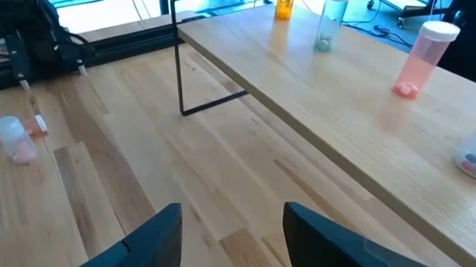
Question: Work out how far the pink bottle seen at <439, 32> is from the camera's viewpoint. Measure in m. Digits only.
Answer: 0.23

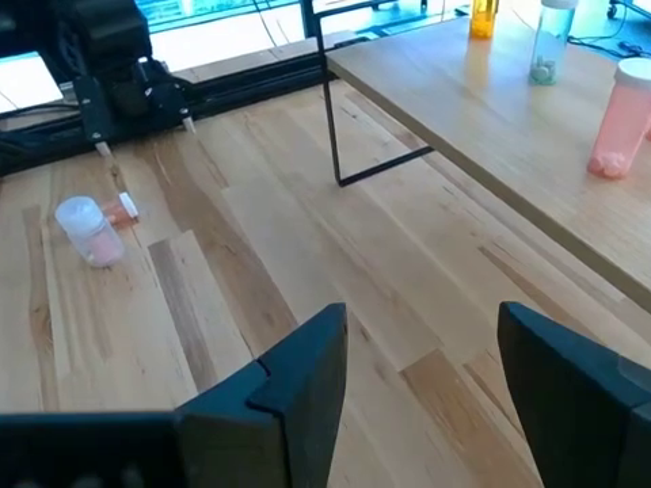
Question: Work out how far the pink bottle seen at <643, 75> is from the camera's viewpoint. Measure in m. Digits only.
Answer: 0.21

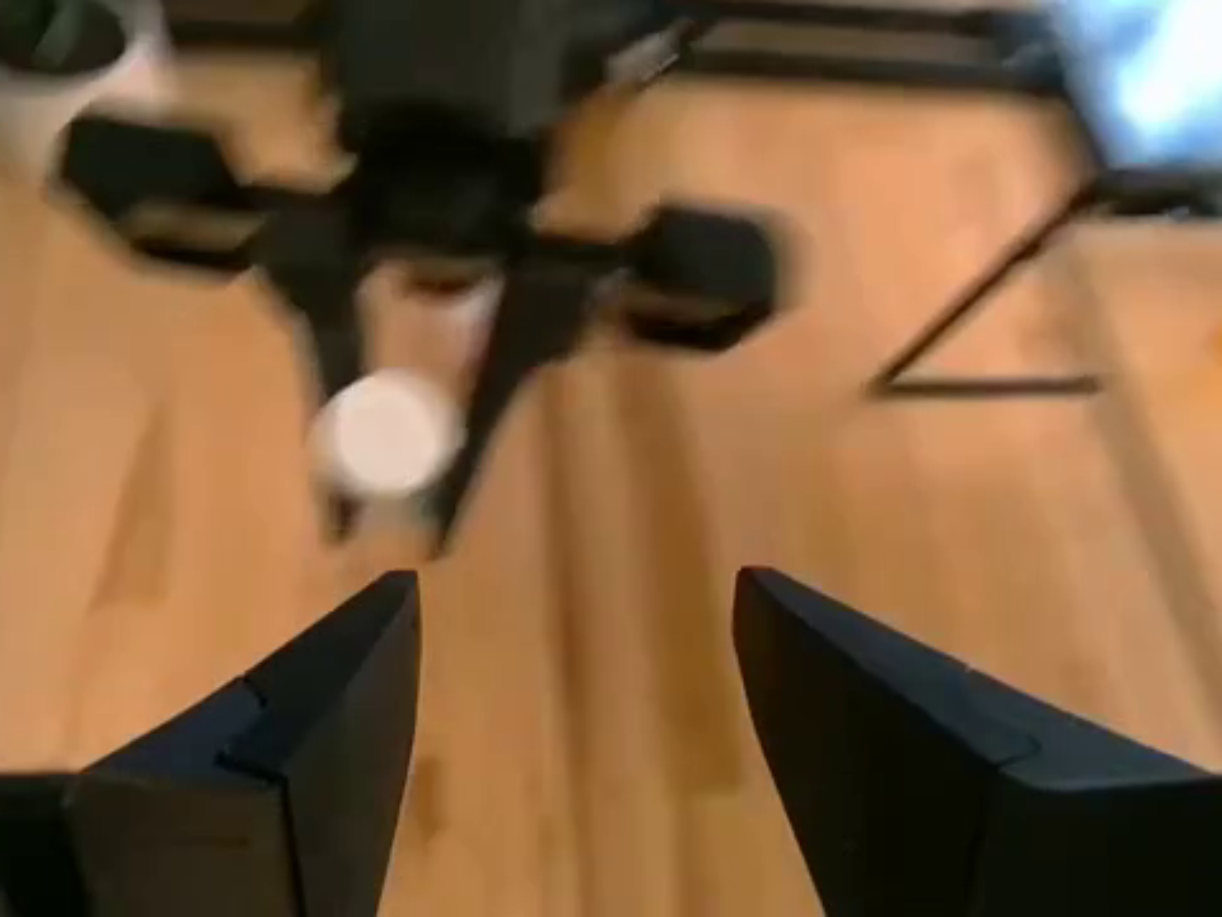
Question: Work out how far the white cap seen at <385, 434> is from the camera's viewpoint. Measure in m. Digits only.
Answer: 0.18

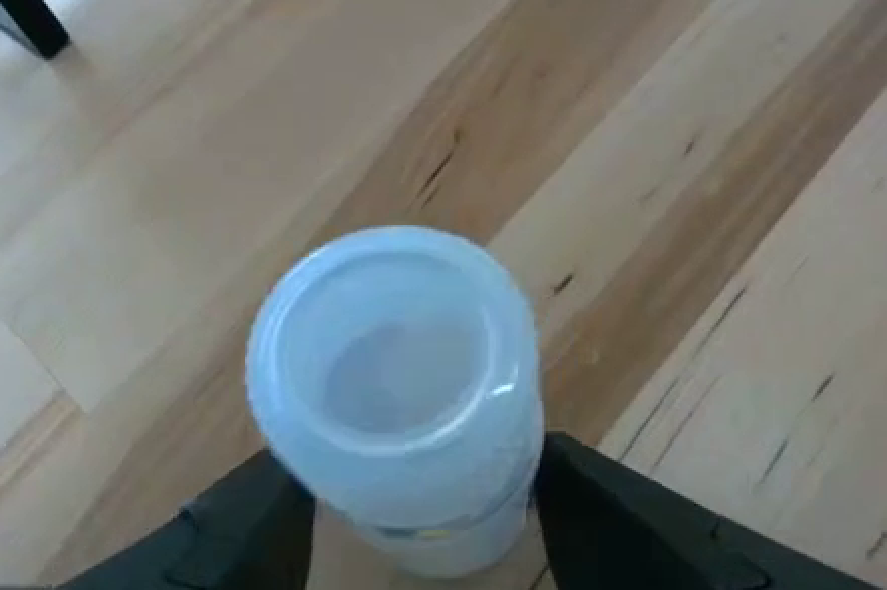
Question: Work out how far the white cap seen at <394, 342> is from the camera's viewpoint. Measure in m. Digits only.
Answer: 0.09

